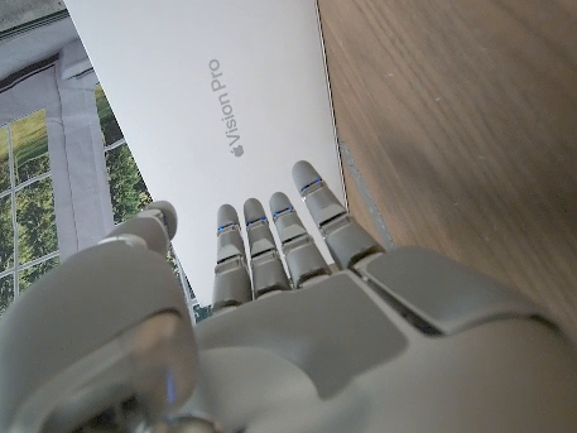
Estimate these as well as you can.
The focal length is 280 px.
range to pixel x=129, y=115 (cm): 24.0
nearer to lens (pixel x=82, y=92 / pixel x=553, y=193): pixel x=553, y=193
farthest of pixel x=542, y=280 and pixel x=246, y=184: pixel x=246, y=184
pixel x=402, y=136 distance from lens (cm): 20.3
